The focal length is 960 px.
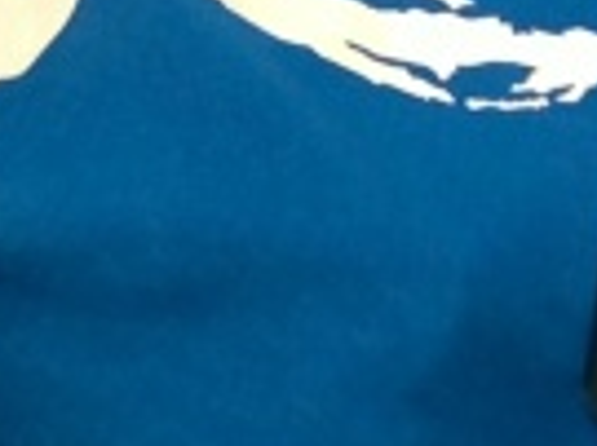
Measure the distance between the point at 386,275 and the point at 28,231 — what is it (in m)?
0.037

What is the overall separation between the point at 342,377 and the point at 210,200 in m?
0.022

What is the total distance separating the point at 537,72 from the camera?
12.3 cm

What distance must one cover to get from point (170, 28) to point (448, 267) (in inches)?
1.68

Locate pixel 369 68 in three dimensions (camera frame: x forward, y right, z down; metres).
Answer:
(0.118, 0.008, -0.019)

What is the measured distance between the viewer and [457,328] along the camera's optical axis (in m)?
0.102

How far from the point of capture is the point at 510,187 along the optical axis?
11.2 centimetres

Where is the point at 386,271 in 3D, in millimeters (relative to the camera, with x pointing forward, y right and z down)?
(102, 9, 5)

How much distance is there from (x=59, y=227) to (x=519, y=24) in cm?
6.6

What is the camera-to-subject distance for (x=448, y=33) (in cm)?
12.4

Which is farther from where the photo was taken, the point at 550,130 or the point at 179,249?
the point at 550,130

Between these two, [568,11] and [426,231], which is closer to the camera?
[426,231]

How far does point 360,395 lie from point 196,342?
1.7 centimetres

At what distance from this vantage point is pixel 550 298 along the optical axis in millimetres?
105

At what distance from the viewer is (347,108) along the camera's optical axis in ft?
0.370

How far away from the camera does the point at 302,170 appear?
104 mm

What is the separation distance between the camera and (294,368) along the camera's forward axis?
0.321 ft

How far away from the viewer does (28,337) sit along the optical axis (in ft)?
0.311

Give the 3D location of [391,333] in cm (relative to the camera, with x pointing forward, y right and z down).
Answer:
(10.0, 0.9, 1.1)

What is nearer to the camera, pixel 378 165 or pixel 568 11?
pixel 378 165
